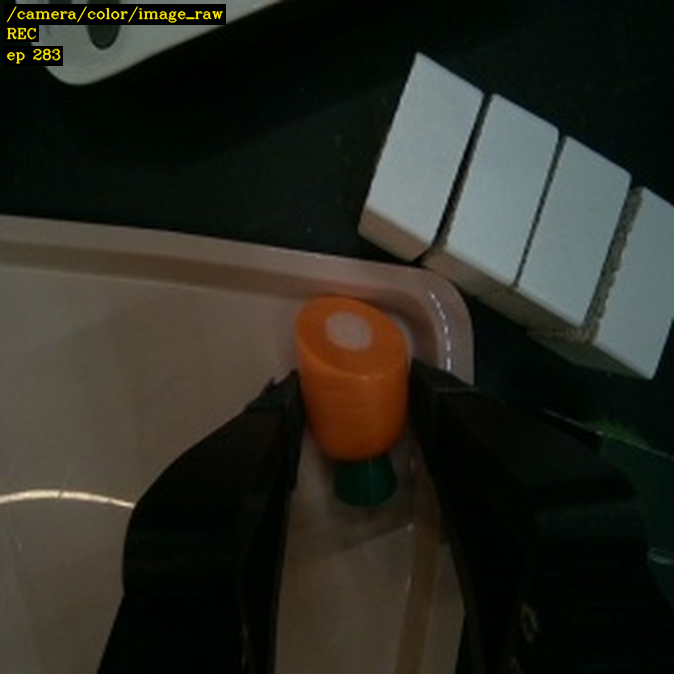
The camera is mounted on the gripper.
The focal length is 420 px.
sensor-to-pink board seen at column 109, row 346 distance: 144 millimetres
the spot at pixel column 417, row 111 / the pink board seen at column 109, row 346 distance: 117 millimetres
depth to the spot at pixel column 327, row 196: 147 millimetres
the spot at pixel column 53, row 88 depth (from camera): 145 millimetres
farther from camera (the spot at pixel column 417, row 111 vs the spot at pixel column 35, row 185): the spot at pixel column 35, row 185
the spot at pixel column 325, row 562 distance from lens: 145 millimetres
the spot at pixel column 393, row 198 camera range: 115 millimetres
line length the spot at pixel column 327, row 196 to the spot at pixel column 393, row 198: 38 millimetres
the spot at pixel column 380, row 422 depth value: 125 millimetres
